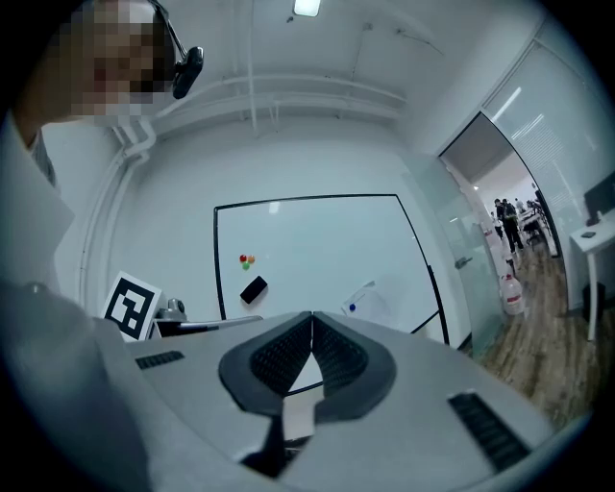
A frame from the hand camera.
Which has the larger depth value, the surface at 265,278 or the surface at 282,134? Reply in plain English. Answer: Of the surface at 265,278 and the surface at 282,134, the one sitting further away is the surface at 282,134.
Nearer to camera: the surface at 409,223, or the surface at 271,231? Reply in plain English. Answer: Weighing the surface at 409,223 against the surface at 271,231 for camera distance, the nearer is the surface at 271,231.
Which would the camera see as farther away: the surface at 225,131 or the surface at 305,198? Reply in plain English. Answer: Of the surface at 225,131 and the surface at 305,198, the one farther from the camera is the surface at 225,131.
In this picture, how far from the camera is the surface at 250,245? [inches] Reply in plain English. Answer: From the lens, the surface at 250,245 is about 24.1 in away.
